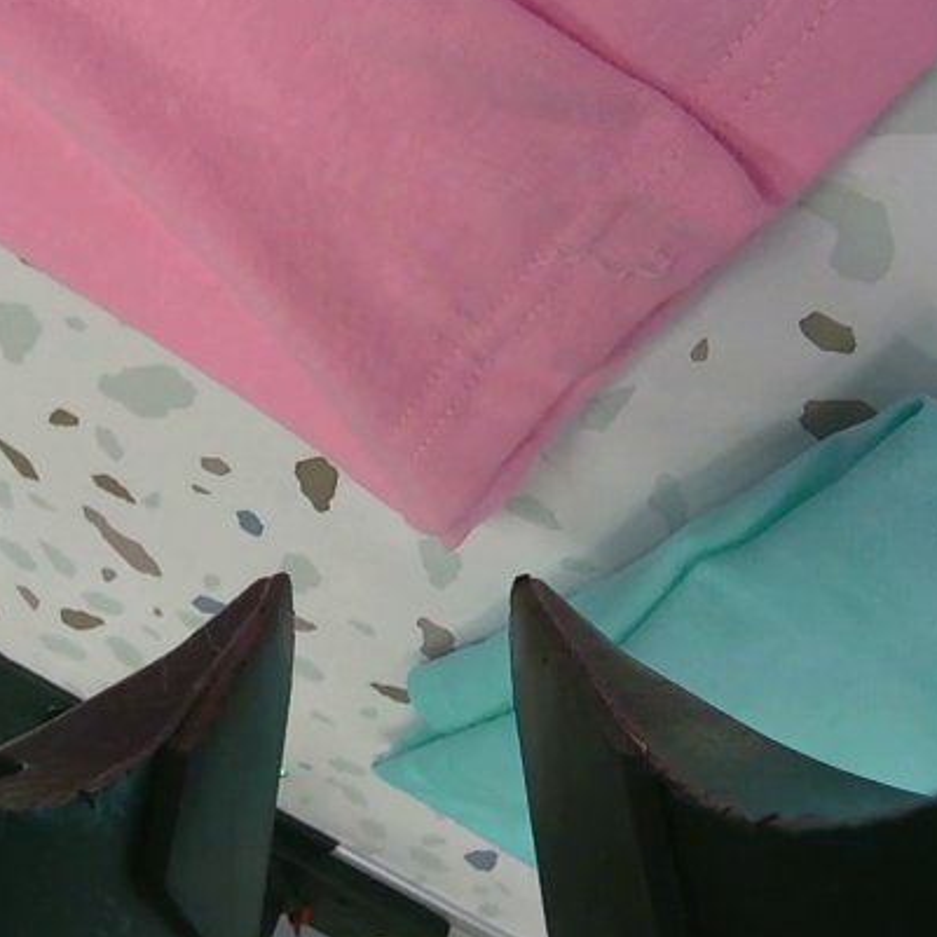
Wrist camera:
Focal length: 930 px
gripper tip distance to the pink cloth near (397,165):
2.9 in
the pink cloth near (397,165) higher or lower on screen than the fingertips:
higher
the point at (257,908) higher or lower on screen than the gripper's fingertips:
lower
